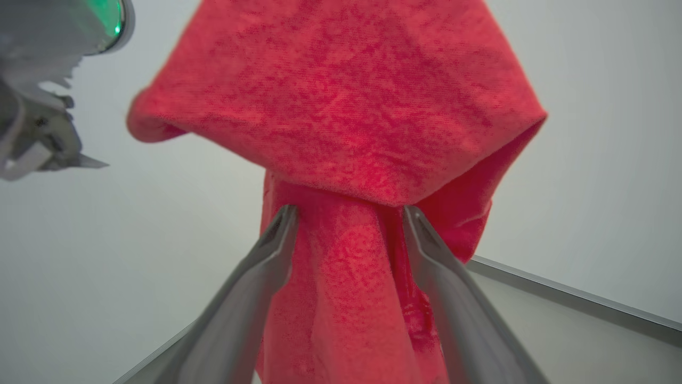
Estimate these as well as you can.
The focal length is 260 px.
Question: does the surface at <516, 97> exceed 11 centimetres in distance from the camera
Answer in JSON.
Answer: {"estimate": false}

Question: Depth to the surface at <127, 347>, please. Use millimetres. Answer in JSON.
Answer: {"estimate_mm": 487}

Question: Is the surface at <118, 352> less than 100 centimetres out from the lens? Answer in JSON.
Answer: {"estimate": true}

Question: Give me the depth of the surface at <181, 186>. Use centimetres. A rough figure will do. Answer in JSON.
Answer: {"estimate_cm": 52}

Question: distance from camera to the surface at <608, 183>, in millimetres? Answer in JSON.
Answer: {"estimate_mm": 471}

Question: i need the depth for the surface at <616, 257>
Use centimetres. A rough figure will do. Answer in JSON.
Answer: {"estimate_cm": 51}

